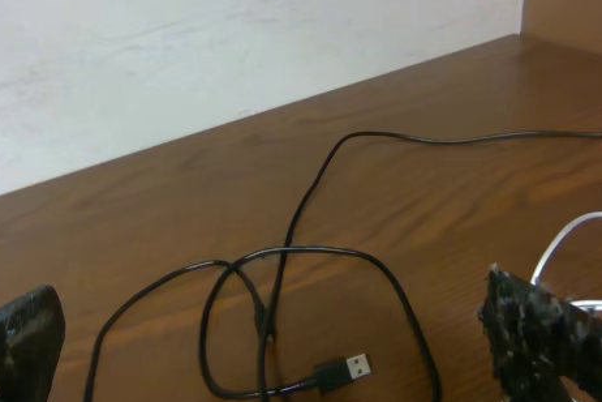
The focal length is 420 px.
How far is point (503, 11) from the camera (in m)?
0.64
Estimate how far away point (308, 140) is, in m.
0.53
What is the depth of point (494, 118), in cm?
47.6
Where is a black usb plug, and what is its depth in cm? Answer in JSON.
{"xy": [335, 373], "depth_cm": 25.6}
